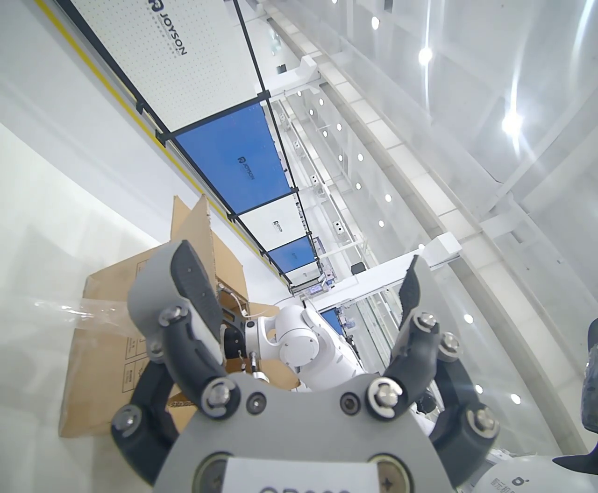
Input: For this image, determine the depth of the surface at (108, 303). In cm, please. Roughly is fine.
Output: The depth is 31 cm.
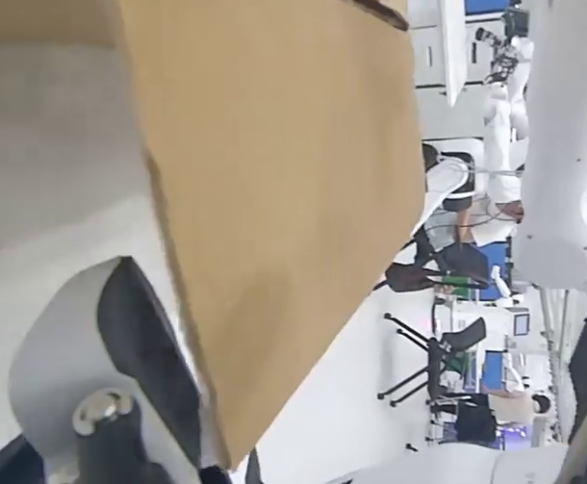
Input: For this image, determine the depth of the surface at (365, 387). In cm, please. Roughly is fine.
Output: The depth is 309 cm.
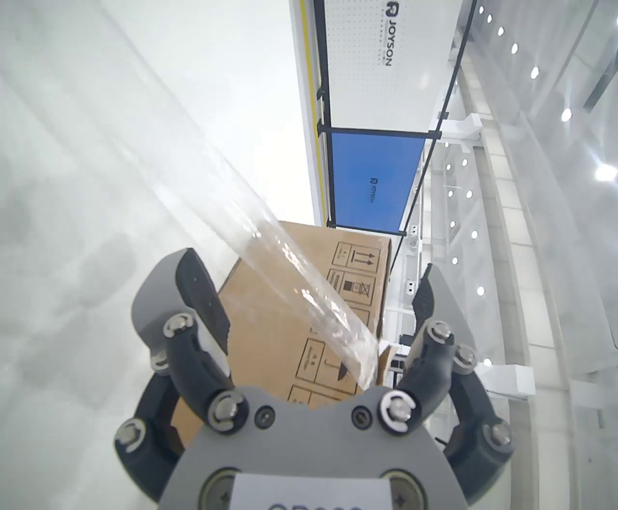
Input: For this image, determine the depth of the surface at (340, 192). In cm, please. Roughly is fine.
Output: The depth is 302 cm.
